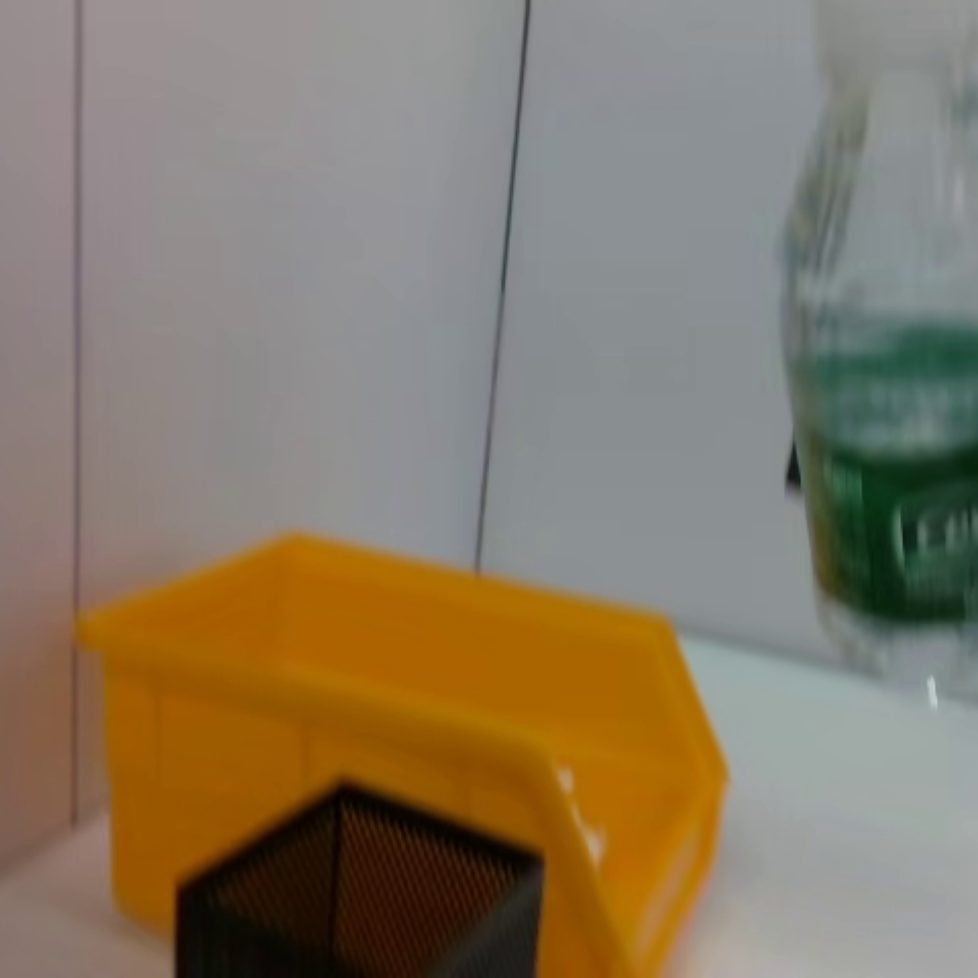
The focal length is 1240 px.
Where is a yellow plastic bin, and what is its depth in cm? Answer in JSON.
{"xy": [210, 681], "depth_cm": 42.5}
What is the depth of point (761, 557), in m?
0.819
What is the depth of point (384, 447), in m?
0.725
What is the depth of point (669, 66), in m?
0.785
